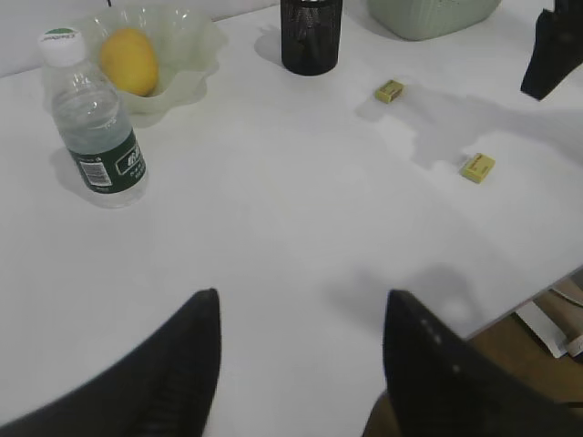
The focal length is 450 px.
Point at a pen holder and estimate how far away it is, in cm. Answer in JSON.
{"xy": [311, 22], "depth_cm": 54.1}
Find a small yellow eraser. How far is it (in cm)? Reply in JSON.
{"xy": [480, 164], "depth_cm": 47.7}
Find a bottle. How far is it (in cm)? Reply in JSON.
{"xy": [89, 116], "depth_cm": 37.6}
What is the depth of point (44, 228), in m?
0.438
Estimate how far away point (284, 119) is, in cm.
54.1
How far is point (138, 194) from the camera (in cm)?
45.6
